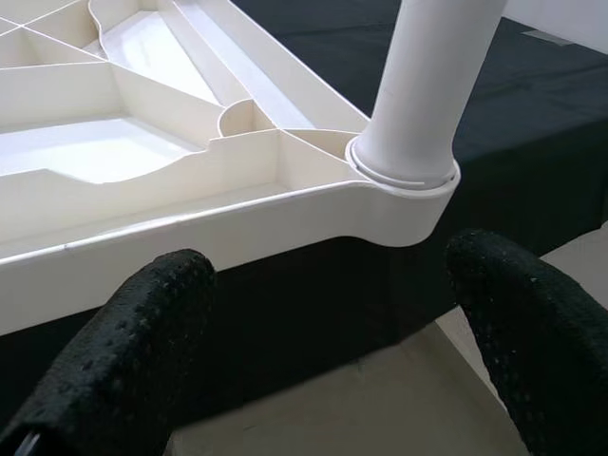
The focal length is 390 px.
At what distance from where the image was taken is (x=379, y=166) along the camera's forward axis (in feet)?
0.620

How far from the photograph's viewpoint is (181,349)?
0.262ft

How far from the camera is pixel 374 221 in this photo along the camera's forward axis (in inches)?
7.56

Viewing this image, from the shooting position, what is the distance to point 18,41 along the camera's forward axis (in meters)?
0.281

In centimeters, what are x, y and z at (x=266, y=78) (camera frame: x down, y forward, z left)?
(-12.0, 31.0, 3.2)

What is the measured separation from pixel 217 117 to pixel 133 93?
66 mm

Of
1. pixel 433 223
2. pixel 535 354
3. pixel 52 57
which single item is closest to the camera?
pixel 535 354

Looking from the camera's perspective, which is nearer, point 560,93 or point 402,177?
point 402,177

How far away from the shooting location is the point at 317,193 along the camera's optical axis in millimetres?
168

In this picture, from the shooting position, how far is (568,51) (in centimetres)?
48.6

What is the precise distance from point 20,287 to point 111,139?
13.7 cm

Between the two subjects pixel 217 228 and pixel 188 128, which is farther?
pixel 188 128

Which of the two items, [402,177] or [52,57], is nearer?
[402,177]

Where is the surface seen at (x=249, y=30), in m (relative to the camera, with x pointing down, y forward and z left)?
(-0.179, 0.351, 0.052)

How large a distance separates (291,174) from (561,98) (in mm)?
315

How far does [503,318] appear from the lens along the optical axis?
3.02 inches

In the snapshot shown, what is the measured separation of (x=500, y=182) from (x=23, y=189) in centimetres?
29.6

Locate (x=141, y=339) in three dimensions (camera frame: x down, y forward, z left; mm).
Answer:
(19, 64, 27)

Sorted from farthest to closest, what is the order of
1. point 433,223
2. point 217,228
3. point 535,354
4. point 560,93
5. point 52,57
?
point 560,93, point 52,57, point 433,223, point 217,228, point 535,354

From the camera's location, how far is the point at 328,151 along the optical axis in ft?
0.700

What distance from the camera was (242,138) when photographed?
0.615ft

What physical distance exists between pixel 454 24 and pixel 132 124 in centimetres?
20.2

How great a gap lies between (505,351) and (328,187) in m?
0.107
